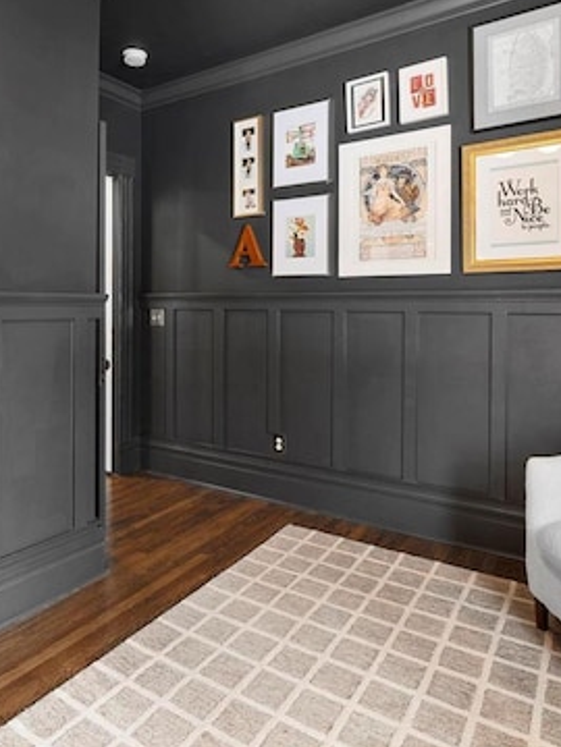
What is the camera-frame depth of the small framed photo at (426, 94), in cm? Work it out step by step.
Opposite edges: (423, 61), (423, 121)
True size parallel to the image plane ≈ 32.3 cm
Apparent size = 121 − 61 = 60 px
Focal length ≈ 580 px
Distance from the camera = focal length × true size ÷ apparent size = 580 × 32.3 ÷ 60 = 312.2 cm
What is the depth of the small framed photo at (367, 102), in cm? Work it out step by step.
Opposite edges: (367, 75), (367, 131)
True size parallel to the image plane ≈ 32.1 cm
Apparent size = 131 − 75 = 56 px
Distance from the camera = focal length × true size ÷ apparent size = 580 × 32.1 ÷ 56 = 332.5 cm
